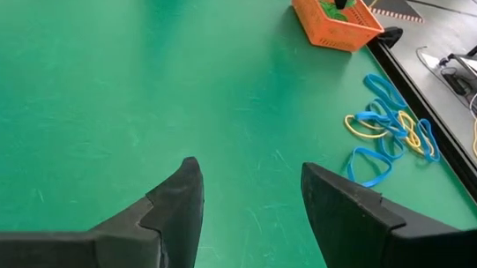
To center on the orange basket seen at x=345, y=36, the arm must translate right.
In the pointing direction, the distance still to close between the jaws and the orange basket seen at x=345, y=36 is 14.8 inches.
